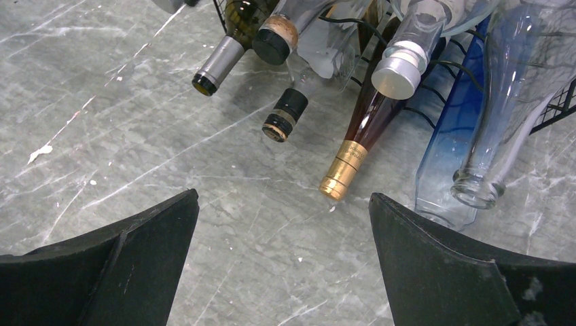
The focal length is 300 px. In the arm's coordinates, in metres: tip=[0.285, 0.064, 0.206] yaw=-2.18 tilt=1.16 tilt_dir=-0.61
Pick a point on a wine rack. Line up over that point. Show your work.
Wine rack: at (560, 108)
Going straight down, the gripper lands at: (291, 226)
Error right in the image ≈ 0.224 m
Error up in the image ≈ 0.086 m
Image right, in the arm's axes = (cos(yaw), sin(yaw)) = (cos(-2.18), sin(-2.18)) = (-0.572, -0.820)
Image up, in the arm's axes = (-sin(yaw), cos(yaw)) = (0.820, -0.572)
Move = error right × image right + error up × image up = 0.224 × (-0.572, -0.820) + 0.086 × (0.820, -0.572) = (-0.058, -0.233) m
New position = tip + move = (0.285, 0.064) + (-0.058, -0.233) = (0.227, -0.169) m
Distance to move = √((-0.058)² + (-0.233)²) = 0.240 m
Lined up already (within 0.02 m)? 0.240 ≥ 0.02, so no
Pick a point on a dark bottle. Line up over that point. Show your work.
Dark bottle: at (377, 109)
Going straight down, the gripper lands at: (291, 226)
Error right in the image ≈ 0.095 m
Error up in the image ≈ 0.122 m
Image right, in the arm's axes = (cos(yaw), sin(yaw)) = (cos(-2.18), sin(-2.18)) = (-0.572, -0.820)
Image up, in the arm's axes = (-sin(yaw), cos(yaw)) = (0.820, -0.572)
Move = error right × image right + error up × image up = 0.095 × (-0.572, -0.820) + 0.122 × (0.820, -0.572) = (0.046, -0.148) m
New position = tip + move = (0.285, 0.064) + (0.046, -0.148) = (0.331, -0.084) m
Distance to move = √(0.046² + (-0.148)²) = 0.155 m
Lined up already (within 0.02 m)? 0.155 ≥ 0.02, so no
